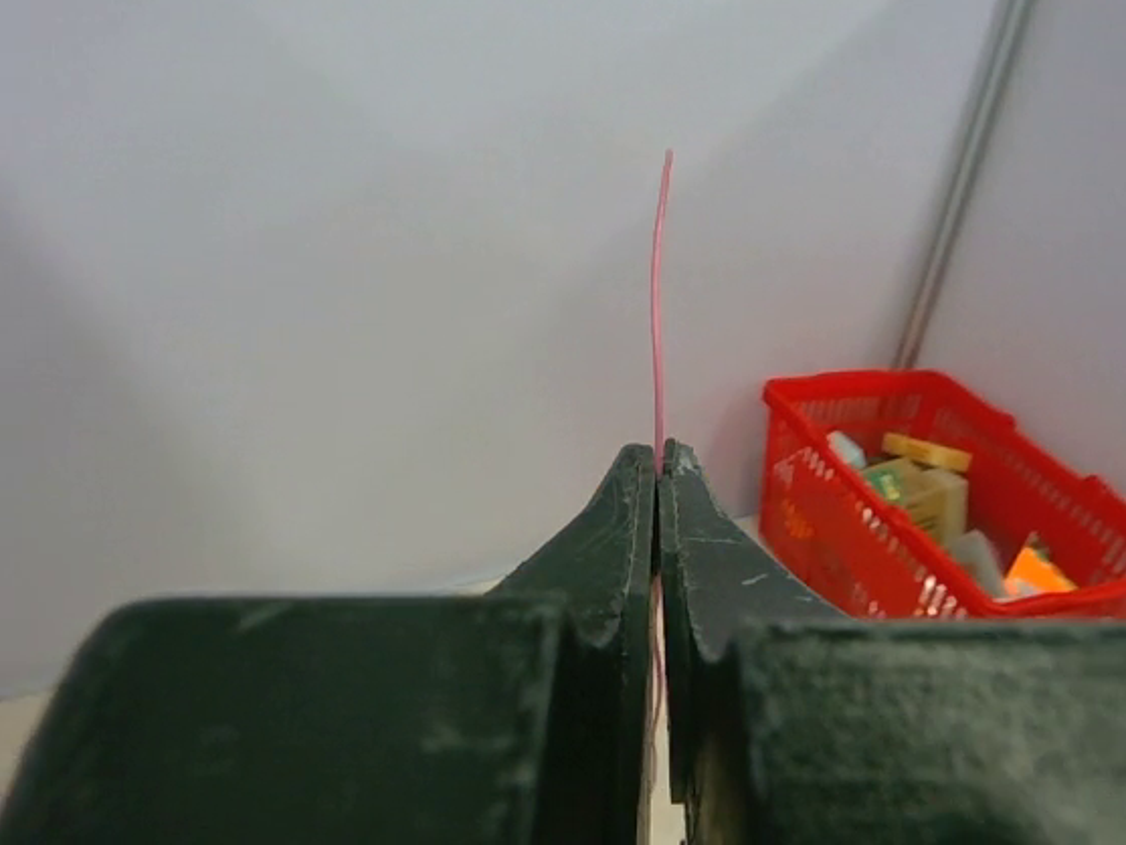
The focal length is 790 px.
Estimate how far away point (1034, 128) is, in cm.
99.6
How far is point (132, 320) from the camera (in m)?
0.668
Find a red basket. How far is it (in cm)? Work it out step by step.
Pixel: (854, 546)
Edges: (763, 495), (1114, 495)
Span in the image = 1114 - 763 = 351 px
Actual span: about 43.1 cm
Depth = focal length * actual span / span in the image = 790 * 43.1 / 351 = 97.0 cm
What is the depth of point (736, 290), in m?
0.995
